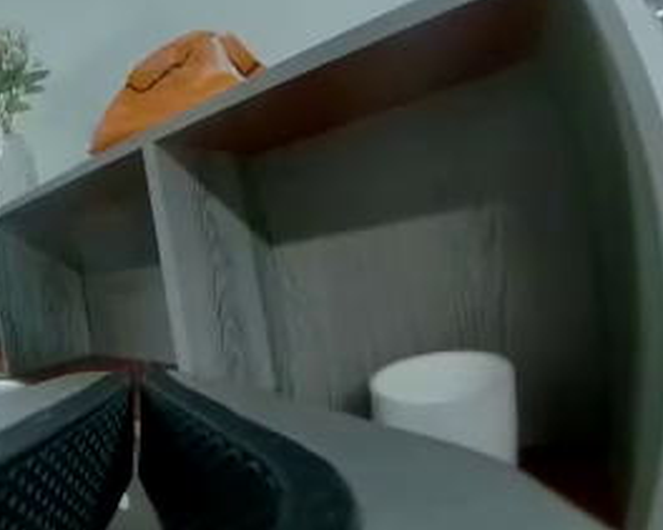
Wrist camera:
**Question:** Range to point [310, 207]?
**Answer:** 33 centimeters

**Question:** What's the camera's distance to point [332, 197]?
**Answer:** 32 centimeters

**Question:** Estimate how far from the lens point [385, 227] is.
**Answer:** 32 centimeters

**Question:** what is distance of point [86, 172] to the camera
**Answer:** 25 centimeters

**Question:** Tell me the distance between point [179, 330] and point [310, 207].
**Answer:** 16 centimeters

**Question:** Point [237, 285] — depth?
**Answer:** 30 centimeters

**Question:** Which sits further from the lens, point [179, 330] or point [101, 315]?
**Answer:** Point [101, 315]

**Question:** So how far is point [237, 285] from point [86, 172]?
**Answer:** 15 centimeters

